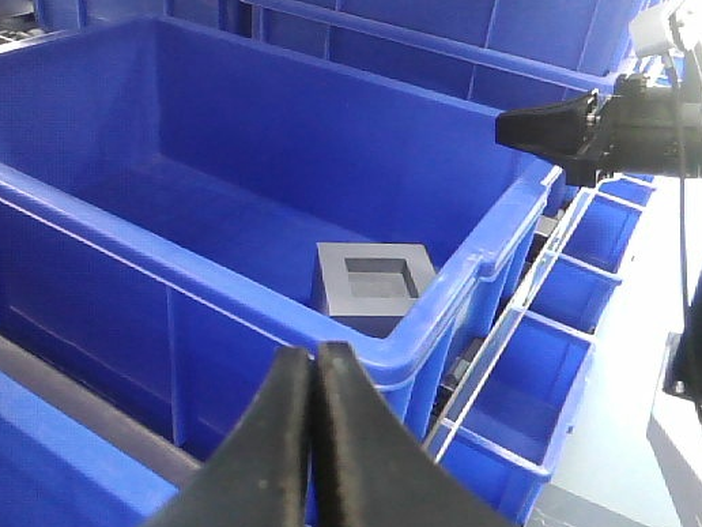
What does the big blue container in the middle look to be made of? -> It looks like it's made of plastic.
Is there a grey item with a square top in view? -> Yes, there's a grey item with a square top sitting in a corner.
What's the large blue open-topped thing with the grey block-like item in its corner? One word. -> Bin
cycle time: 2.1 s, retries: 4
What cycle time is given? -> The cycle time is 2.1 s.
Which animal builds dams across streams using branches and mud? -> A beaver
Between the blue bin near 476,278 and the spot at 131,11, which is at greater depth? -> The spot at 131,11.
Need depth of the spot at 456,262 from the camera. Report lengths in inches. -> 15.3 in.
